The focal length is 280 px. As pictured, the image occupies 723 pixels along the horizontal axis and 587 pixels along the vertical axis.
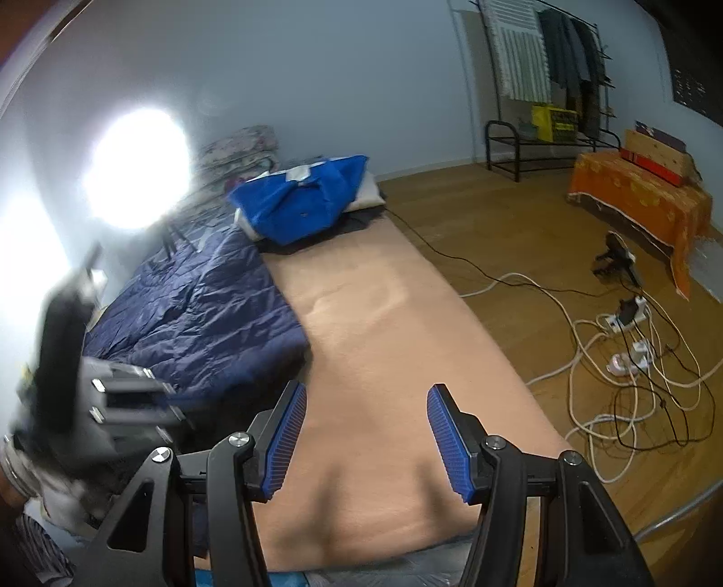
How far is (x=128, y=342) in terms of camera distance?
426 millimetres

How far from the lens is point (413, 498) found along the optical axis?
19.3cm

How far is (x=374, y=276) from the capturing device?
0.41 m

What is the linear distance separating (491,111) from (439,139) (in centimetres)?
55.2

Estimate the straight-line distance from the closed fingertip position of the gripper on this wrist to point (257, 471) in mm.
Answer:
71

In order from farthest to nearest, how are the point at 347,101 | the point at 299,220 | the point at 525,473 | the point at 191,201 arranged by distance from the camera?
the point at 347,101 → the point at 191,201 → the point at 299,220 → the point at 525,473

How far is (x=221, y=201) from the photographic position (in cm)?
113.8

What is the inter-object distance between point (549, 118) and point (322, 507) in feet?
7.17

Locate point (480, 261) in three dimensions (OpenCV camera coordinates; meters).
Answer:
(0.406, -0.181, 0.907)

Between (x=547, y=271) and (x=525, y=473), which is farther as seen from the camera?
(x=547, y=271)

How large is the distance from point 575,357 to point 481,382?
0.51m

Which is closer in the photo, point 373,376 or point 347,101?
point 373,376

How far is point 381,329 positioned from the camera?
327mm

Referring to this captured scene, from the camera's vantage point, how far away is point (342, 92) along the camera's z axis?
4.350 ft

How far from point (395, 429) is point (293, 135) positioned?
1.75 meters

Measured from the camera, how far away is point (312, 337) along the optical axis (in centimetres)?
34.4

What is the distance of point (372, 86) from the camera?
1333mm

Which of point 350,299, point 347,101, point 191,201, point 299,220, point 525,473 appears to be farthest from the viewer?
point 347,101

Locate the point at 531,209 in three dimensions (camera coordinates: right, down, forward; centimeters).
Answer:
(80.8, -50.2, 110.3)

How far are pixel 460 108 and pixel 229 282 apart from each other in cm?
201.2

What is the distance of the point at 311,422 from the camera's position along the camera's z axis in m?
0.26

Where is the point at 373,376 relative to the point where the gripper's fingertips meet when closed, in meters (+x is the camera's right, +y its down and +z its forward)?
(0.009, 0.028, 0.156)

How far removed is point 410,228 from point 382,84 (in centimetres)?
110.2

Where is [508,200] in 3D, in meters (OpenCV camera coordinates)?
(0.737, -0.576, 1.208)

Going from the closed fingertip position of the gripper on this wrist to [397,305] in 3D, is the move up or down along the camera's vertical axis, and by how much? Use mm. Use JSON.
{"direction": "up", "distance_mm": 47}

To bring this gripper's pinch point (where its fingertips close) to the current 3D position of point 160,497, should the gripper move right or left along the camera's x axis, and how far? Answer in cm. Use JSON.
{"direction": "left", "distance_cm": 5.3}

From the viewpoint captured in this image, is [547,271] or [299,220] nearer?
[299,220]
